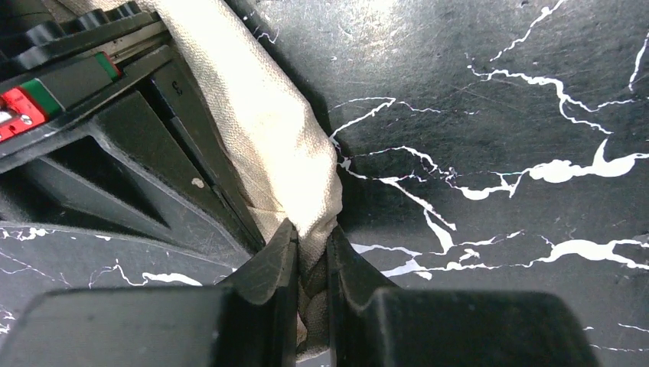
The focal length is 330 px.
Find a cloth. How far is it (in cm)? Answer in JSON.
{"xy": [280, 152], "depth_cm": 12.8}
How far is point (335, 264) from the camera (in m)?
0.094
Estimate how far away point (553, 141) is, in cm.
11.0
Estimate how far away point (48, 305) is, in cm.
3.2
